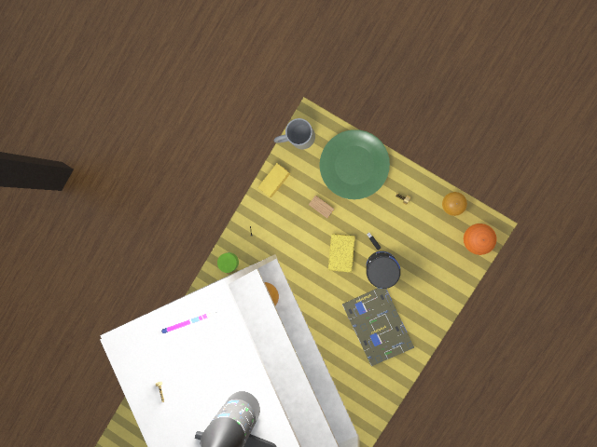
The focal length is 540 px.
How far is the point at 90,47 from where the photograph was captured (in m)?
2.314

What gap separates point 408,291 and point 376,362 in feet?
0.662

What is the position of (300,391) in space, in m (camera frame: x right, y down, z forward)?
(0.005, 0.359, 1.149)

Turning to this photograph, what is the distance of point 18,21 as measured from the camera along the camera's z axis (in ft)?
7.715

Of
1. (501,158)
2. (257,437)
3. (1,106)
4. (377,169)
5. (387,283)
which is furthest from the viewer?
(1,106)

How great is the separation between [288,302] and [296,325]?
0.210ft

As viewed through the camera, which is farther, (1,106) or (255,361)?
(1,106)

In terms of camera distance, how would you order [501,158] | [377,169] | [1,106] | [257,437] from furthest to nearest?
[1,106], [501,158], [377,169], [257,437]

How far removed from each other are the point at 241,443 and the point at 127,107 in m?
1.857

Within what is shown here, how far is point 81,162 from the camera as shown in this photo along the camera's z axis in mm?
2331

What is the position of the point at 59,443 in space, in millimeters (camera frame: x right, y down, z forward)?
(-1052, 970, 2372)

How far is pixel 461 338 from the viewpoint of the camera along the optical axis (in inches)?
84.78

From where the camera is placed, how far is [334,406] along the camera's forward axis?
55.20 inches

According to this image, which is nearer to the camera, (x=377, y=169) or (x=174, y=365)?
(x=174, y=365)

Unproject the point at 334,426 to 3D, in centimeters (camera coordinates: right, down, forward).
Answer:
(9.3, 52.8, 140.3)

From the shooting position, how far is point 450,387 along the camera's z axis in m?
2.163

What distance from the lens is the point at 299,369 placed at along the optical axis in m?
1.149

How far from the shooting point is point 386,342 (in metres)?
1.382

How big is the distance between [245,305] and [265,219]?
0.326 m

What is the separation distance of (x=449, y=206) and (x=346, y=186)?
26.0 centimetres

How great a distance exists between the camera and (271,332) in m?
1.154

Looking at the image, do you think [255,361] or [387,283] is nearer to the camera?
[255,361]

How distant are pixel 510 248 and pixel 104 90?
1.803 metres
